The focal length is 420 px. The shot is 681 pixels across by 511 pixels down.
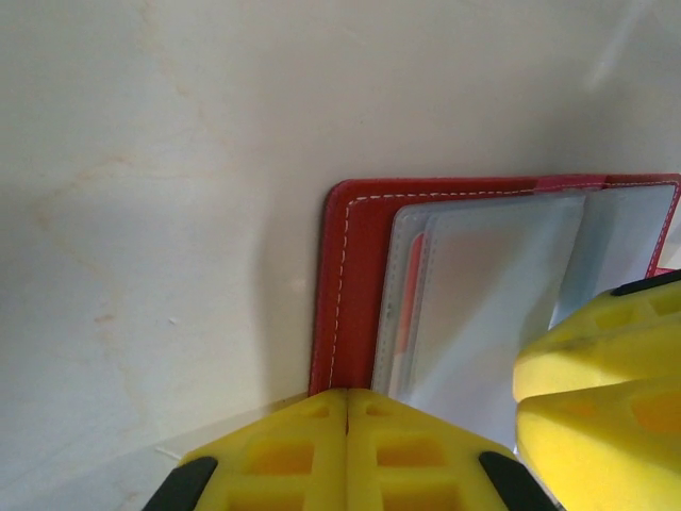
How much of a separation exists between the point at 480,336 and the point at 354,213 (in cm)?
5.8

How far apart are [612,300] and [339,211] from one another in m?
0.087

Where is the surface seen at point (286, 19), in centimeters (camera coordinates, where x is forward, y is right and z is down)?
(6.1, -0.8, -3.5)

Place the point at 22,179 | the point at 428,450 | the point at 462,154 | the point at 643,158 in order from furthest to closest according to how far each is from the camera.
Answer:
the point at 643,158, the point at 462,154, the point at 428,450, the point at 22,179

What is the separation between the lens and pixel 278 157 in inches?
2.65

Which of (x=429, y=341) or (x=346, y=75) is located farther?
(x=429, y=341)

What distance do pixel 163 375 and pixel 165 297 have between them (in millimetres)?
14

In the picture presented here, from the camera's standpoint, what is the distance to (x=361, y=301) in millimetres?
84

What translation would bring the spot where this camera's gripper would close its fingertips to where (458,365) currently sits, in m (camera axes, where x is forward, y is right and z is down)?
(0.017, 0.030, -0.005)

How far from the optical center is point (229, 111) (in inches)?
2.39

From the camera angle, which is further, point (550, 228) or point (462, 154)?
point (550, 228)

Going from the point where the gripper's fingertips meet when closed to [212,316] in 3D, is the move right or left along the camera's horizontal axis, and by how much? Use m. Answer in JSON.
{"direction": "left", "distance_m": 0.023}

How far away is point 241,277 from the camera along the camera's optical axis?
0.232 ft

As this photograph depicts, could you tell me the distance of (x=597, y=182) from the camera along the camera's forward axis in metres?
0.128

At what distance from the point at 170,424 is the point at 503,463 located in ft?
0.180

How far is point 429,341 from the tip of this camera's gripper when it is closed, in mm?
25

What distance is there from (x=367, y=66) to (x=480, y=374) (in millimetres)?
89

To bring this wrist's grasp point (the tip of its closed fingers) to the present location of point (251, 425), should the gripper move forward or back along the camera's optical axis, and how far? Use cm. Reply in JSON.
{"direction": "back", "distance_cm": 2.0}

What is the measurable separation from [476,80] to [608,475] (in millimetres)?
79

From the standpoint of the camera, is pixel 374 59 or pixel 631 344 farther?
pixel 631 344

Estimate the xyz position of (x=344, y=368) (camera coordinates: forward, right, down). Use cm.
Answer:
(8.8, 0.1, 2.4)

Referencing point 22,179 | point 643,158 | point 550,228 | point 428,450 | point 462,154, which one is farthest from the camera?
point 643,158

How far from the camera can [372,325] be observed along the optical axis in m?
0.088

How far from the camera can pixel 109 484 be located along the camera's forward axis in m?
0.070

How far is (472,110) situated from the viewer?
8.9 centimetres

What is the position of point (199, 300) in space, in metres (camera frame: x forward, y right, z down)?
(0.068, -0.023, 0.007)

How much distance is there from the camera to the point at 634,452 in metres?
0.070
